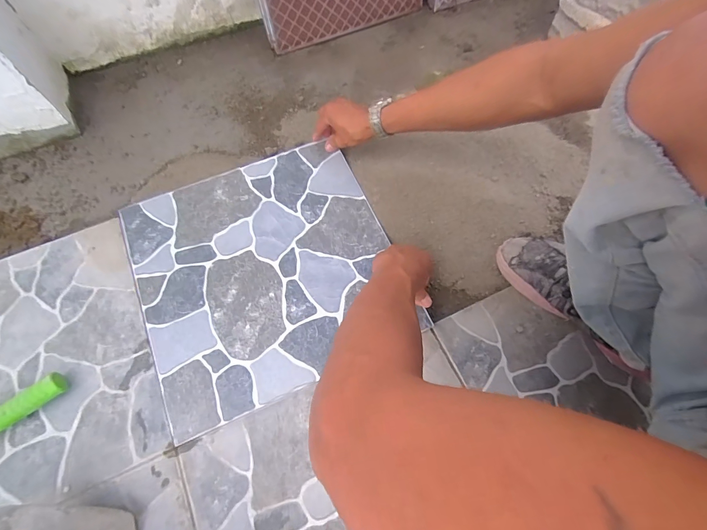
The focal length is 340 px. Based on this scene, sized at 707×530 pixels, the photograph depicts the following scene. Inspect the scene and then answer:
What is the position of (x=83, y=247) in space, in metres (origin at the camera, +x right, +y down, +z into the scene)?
(-0.448, -0.029, 0.571)

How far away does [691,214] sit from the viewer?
21.0 cm

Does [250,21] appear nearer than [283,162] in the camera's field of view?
No

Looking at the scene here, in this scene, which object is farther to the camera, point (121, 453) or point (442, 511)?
point (121, 453)

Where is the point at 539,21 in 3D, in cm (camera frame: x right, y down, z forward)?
(46.3, -60.5, 85.6)

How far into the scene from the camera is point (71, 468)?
45.6cm

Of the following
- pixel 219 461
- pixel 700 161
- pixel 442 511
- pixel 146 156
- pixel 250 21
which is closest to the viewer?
pixel 442 511

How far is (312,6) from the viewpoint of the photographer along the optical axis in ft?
2.425

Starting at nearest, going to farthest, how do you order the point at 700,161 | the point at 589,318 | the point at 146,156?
the point at 700,161, the point at 589,318, the point at 146,156

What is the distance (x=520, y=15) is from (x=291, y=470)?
1.105 m

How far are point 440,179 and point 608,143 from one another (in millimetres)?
365

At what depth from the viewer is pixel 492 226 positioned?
0.591 metres

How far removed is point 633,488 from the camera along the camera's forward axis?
0.288 feet

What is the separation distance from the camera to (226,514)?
0.438 meters

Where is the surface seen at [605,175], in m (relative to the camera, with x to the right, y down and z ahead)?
(0.175, -0.062, 0.239)

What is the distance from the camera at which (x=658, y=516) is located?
80mm

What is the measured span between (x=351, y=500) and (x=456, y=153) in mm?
572

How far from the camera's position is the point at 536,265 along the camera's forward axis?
20.96 inches

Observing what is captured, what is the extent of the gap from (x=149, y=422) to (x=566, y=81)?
66.1cm

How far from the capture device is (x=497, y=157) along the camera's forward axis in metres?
0.613

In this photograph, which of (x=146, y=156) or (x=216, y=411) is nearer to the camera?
(x=216, y=411)

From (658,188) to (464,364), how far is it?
0.359m

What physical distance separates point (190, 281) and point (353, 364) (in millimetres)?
419
